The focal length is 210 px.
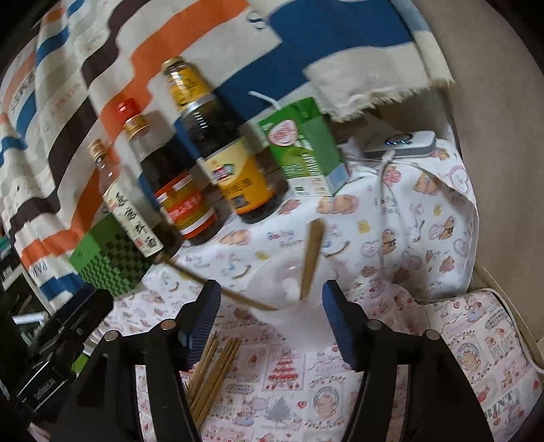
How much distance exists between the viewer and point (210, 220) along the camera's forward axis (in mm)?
302

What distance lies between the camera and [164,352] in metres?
0.059

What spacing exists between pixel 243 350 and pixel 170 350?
254 mm

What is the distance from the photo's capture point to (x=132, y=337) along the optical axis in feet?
0.217

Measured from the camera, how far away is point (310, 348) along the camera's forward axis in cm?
22.6

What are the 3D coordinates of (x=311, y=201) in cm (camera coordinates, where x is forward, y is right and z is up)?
(23.6, 4.5, 3.2)

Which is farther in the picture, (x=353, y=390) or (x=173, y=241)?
(x=173, y=241)

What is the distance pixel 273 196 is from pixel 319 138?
0.095 metres

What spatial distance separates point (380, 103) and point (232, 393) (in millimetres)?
363

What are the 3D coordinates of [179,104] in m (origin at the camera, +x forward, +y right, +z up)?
(0.199, -0.111, 0.150)

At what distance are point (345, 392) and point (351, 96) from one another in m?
0.278

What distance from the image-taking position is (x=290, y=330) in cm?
19.7

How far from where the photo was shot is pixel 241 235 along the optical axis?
260 mm

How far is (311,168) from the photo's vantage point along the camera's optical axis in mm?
217

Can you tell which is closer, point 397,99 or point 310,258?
point 397,99

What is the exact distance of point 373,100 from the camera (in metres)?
0.130
